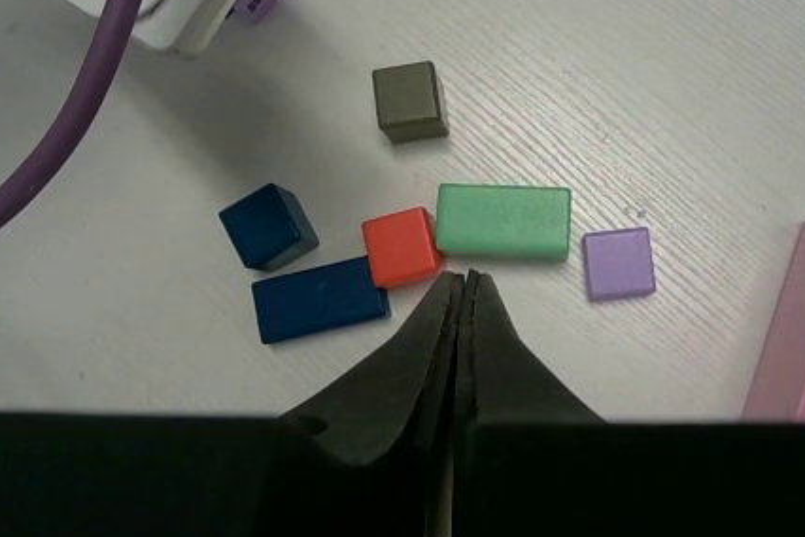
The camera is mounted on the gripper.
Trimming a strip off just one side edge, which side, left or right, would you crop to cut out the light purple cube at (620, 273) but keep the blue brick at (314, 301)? Right.
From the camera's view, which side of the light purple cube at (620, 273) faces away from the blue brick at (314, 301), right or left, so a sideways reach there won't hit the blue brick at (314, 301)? Right.
